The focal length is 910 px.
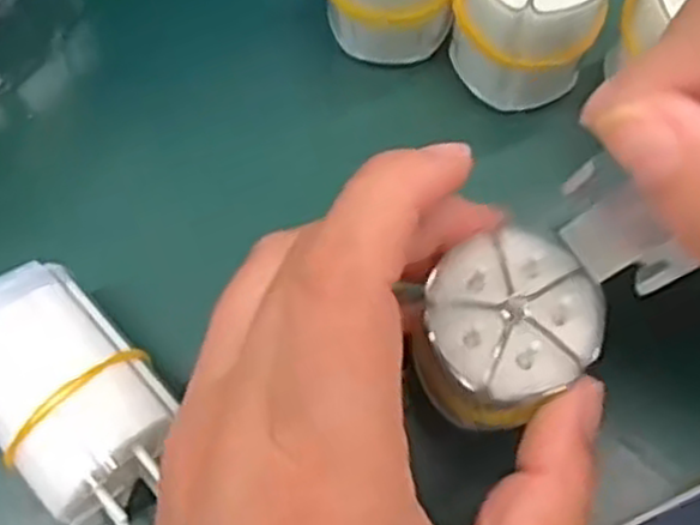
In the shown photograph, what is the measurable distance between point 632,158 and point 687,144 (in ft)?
0.033

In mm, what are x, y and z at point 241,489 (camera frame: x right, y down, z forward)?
(-19, 41, 171)

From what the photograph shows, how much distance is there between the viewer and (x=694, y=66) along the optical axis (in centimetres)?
15.9

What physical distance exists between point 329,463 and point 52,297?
100mm

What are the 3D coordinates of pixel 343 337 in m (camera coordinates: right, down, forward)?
(-0.001, 0.013, 0.166)

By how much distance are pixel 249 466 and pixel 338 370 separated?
0.082ft

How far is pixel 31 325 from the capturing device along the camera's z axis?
0.227m

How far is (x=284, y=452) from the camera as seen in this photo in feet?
0.549

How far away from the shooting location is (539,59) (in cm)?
24.3

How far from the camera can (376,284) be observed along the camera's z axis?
168 millimetres

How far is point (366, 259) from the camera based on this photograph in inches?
6.63

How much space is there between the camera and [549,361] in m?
0.199

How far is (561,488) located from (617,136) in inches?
2.96

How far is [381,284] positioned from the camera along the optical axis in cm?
16.8

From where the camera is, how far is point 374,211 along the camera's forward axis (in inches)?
6.76

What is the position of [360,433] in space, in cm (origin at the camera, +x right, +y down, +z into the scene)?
(0.2, 3.0, 16.4)
